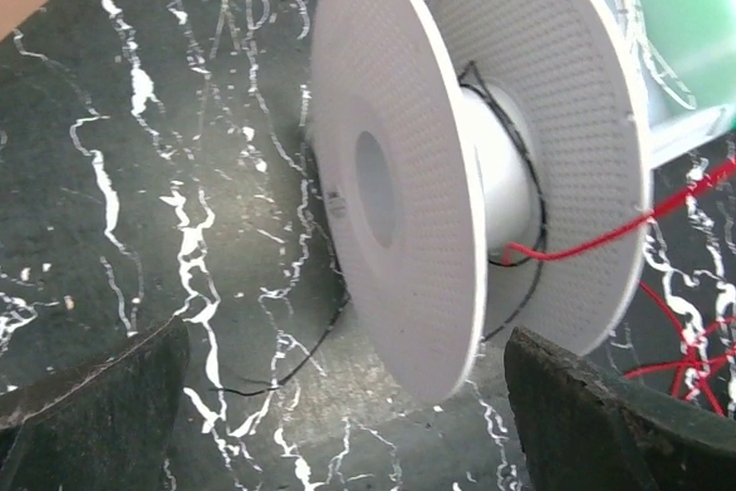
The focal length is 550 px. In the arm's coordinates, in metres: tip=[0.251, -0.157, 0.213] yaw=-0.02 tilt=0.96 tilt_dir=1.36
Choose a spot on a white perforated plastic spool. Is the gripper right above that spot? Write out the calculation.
White perforated plastic spool: pixel (521, 13)
Going straight down, the gripper lands at: (267, 312)
Gap right in the picture ~ 0.084 m
Gap up in the picture ~ 0.123 m
Picture right, in the arm's axes = (cos(yaw), sin(yaw)) = (cos(-0.02), sin(-0.02)) = (1.000, -0.020)
Picture up, in the arm's axes = (-sin(yaw), cos(yaw)) = (0.020, 1.000)
Move = gap right * picture right + gap up * picture up = 0.084 * (1.000, -0.020) + 0.123 * (0.020, 1.000) = (0.086, 0.121) m
Goal = tip + move = (0.251, -0.157) + (0.086, 0.121) = (0.337, -0.036) m
Distance to move = sqrt(0.086**2 + 0.121**2) = 0.148 m
Lined up (within 0.02 m)? 0.148 >= 0.02, so no
